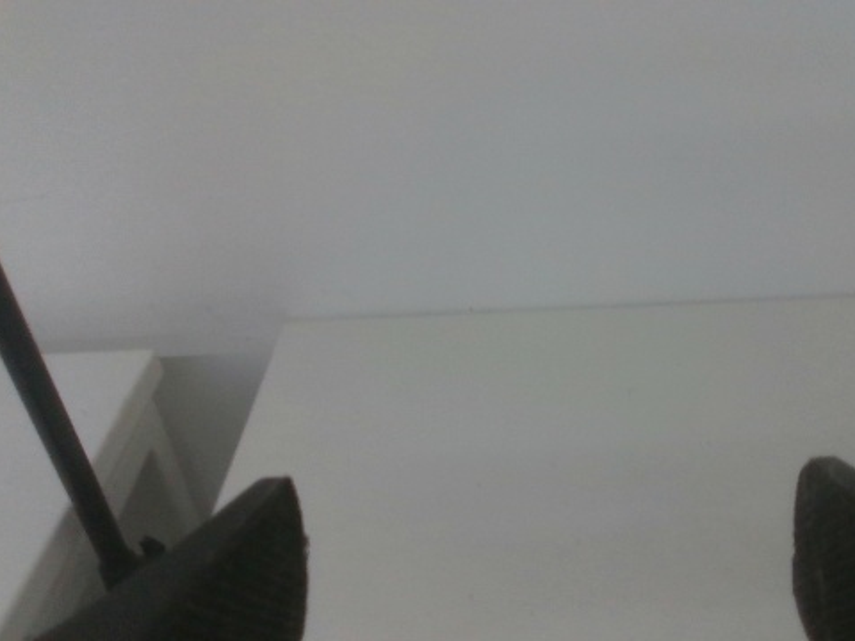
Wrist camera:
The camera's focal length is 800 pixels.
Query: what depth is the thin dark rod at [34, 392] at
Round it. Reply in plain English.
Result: Around 17 in.
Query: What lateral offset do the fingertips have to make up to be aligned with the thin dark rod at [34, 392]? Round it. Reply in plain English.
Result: My estimate is 11 in left.
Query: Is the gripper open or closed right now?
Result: The gripper is open, with a wide gap between its two dark fingers.
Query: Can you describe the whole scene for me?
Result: A wide, bare white surface fills most of the lower part of the view, with a plain pale wall behind it. On the left there is another white piece of furniture across a gap, and a thin dark rod slants in front of it. Two dark, ridged gripper fingers show at the bottom left and right edges.
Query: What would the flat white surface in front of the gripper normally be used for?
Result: It looks like a tabletop, which is normally used for putting things on.
